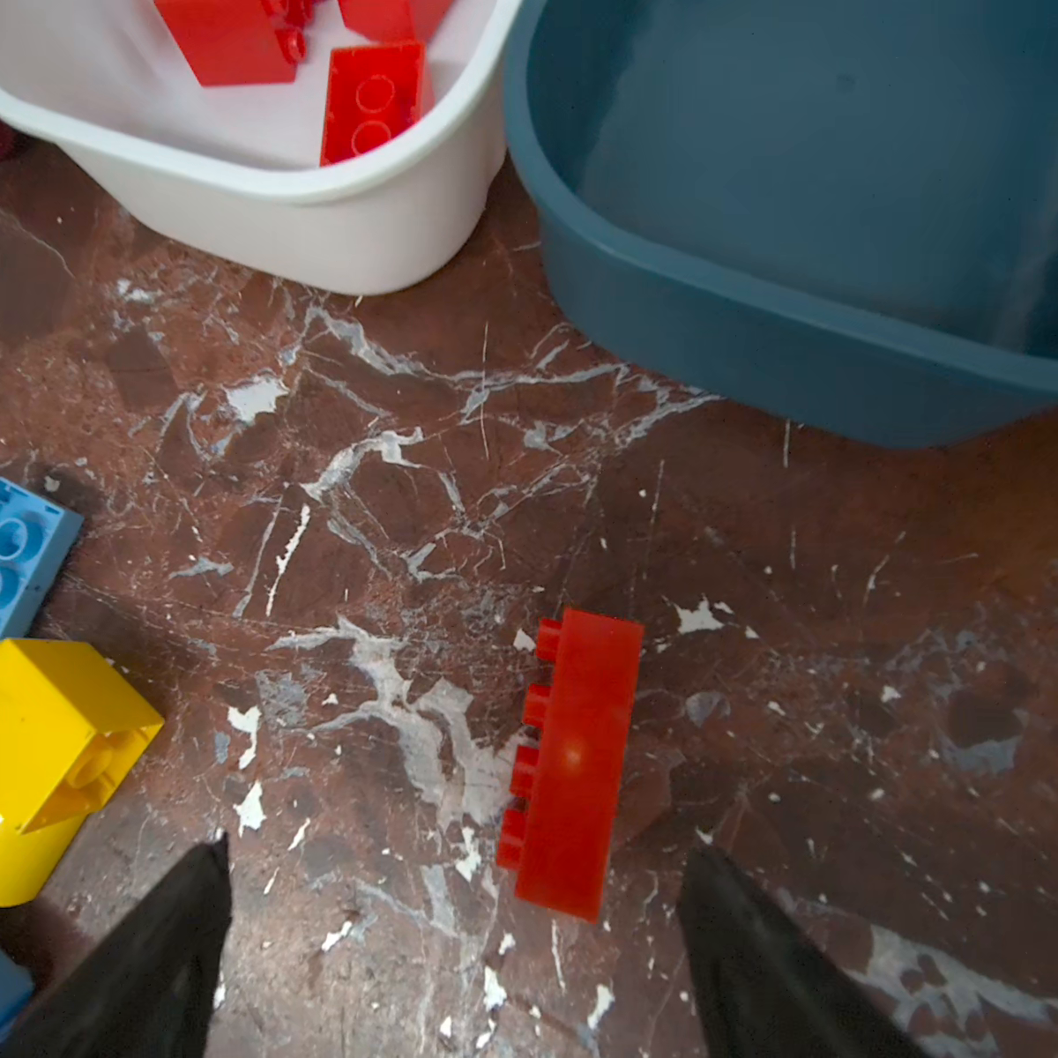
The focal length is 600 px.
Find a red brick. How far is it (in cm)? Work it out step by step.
Position in the image: (576, 761)
Edge pixels: (515, 754), (621, 772)
Apparent span = √((621 - 515)² + (772 - 754)²) = 108 px
Physical span ≈ 2.6 cm
Distance = focal length · physical span / apparent span = 600 · 2.6 / 108 = 14.4 cm
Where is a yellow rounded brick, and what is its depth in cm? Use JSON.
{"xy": [16, 761], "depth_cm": 15.9}
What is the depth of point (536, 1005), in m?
0.159
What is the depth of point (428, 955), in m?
0.165
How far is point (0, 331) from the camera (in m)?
0.225
